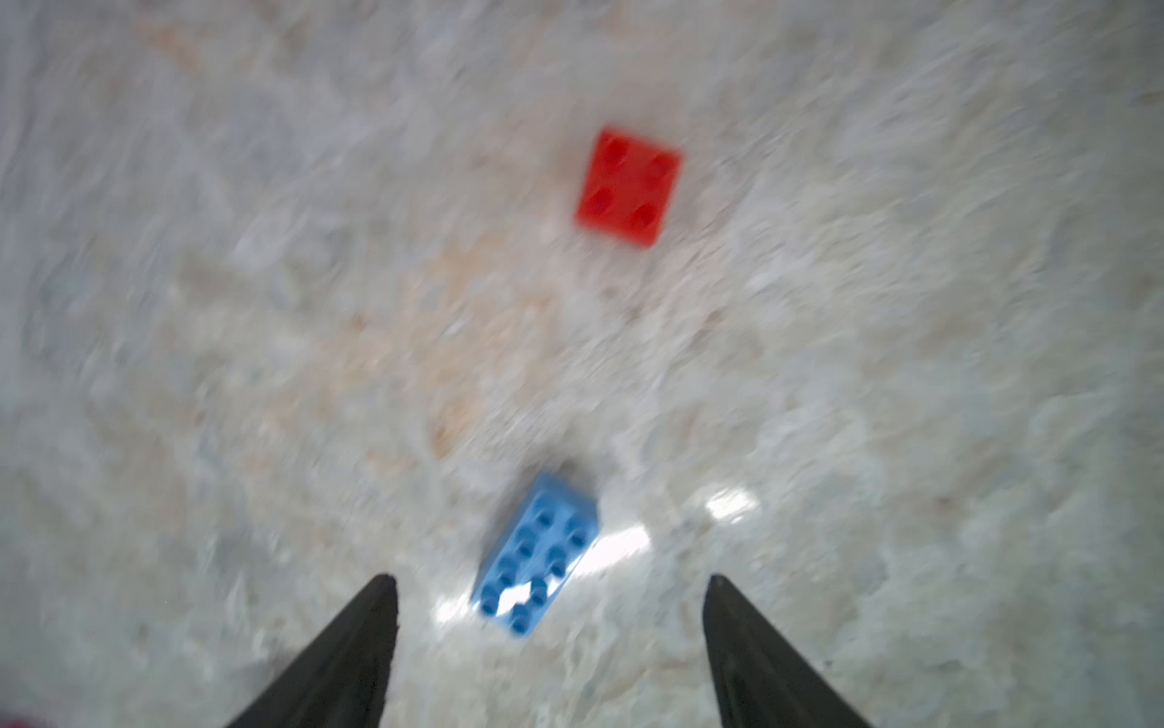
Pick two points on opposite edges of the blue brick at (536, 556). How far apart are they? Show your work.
Real span ≈ 3.4 cm
Edges: (502, 535), (568, 576)
Span in the image = √((568 - 502)² + (576 - 535)²) = 78 px
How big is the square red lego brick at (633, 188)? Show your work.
Real span ≈ 3.1 cm
Edges: (587, 174), (668, 199)
Span in the image = √((668 - 587)² + (199 - 174)²) = 85 px
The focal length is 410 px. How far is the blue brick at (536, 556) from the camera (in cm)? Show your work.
Depth = focal length · real span / span in the image = 410 · 3.4 / 78 = 17.9 cm
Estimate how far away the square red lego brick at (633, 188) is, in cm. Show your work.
Depth = focal length · real span / span in the image = 410 · 3.1 / 85 = 15.0 cm
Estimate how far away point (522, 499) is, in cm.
19.8
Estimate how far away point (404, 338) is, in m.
0.186
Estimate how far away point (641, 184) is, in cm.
15.2
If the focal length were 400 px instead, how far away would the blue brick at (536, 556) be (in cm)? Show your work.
Depth = focal length · real span / span in the image = 400 · 3.4 / 78 = 17.4 cm
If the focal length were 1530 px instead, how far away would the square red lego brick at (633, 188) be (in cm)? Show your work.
Depth = focal length · real span / span in the image = 1530 · 3.1 / 85 = 55.8 cm
